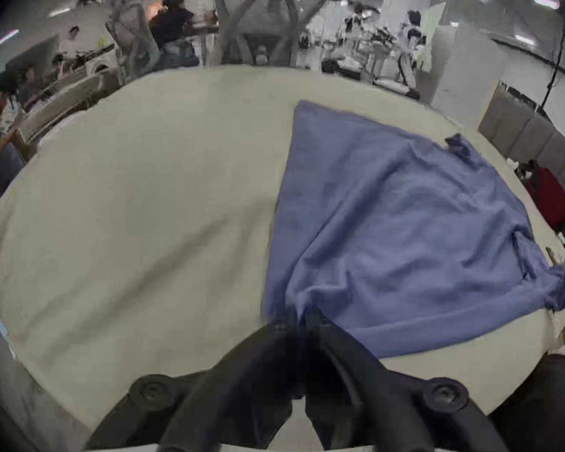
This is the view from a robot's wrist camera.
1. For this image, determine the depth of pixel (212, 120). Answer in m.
0.320 m
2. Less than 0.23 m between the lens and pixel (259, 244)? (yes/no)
yes
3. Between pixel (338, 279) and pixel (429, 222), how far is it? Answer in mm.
148 mm
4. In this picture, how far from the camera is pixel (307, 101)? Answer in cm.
41.0 cm
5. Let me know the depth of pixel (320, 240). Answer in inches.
6.6 in
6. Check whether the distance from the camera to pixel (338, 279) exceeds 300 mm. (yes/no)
no
